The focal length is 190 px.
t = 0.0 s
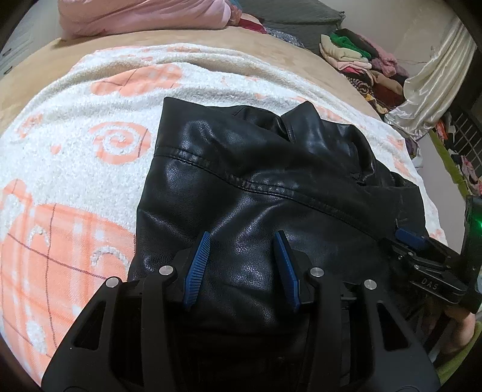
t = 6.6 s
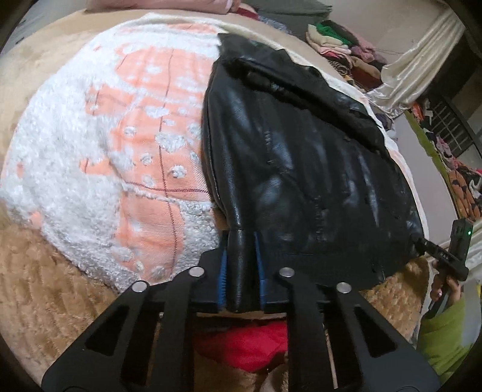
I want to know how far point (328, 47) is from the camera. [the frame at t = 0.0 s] Point (328, 47) appears at a camera distance of 45.0 inches.
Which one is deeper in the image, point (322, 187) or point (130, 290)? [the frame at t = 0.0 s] Seen from the camera, of point (130, 290) and point (322, 187) the further one is point (322, 187).
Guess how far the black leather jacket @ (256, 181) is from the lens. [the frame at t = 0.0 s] The distance between the lens and the black leather jacket @ (256, 181) is 4.9 inches.
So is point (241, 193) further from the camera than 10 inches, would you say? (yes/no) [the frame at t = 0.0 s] No.
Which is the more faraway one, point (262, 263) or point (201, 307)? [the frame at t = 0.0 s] Of point (262, 263) and point (201, 307), the camera is farther from point (262, 263).
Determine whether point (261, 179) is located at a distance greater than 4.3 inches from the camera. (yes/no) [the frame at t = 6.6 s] Yes.
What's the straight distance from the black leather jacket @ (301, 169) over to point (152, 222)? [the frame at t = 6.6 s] The black leather jacket @ (301, 169) and point (152, 222) are 5.6 inches apart.
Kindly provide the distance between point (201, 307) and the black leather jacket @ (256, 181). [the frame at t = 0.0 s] Measured point to point, point (201, 307) and the black leather jacket @ (256, 181) are 3.4 inches apart.
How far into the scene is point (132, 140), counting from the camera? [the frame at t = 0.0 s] The z-distance from the camera to point (132, 140) is 5.8 inches.
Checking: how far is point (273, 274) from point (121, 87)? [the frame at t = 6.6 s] The distance of point (273, 274) from point (121, 87) is about 8.4 inches.
